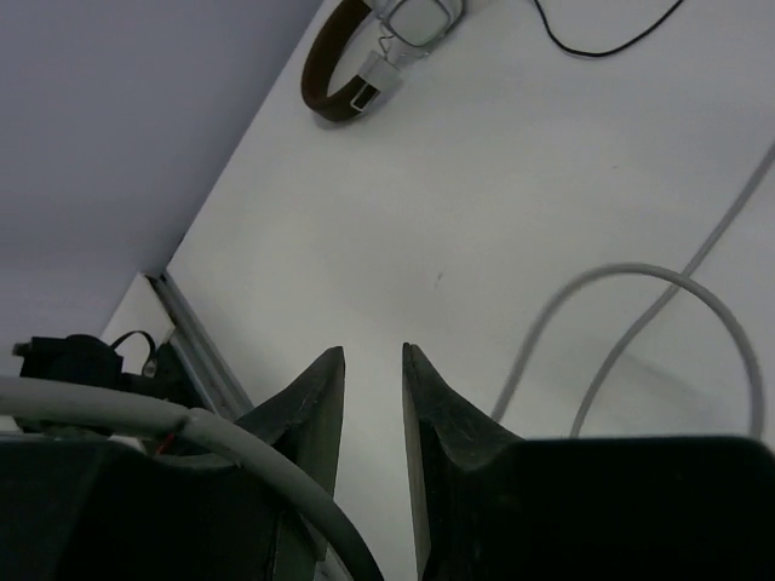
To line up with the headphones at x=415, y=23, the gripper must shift right.
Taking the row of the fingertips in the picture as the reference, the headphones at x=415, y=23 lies above it.
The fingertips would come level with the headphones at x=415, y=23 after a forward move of 365 mm.
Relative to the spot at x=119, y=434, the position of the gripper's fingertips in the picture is higher.
